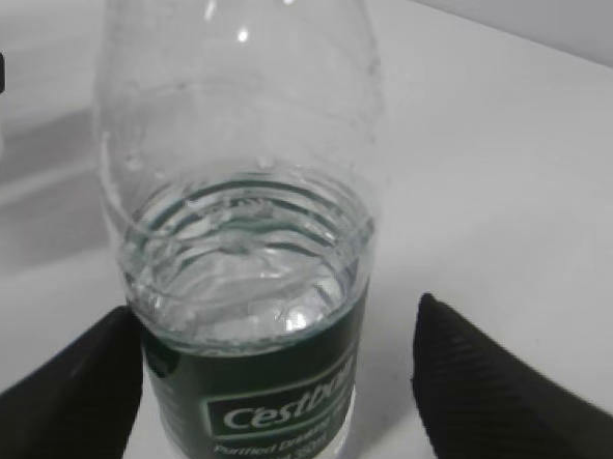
The arm's lateral step to align the jaws with the bottle at column 238, row 112 is 2.3 cm to the left.
The fingertips would draw even with the bottle at column 238, row 112 after a forward move of 24.5 cm.
Expressed in the hand's own frame, the displacement to the green label is 0.6 cm to the left, 0.9 cm down and 1.7 cm back.
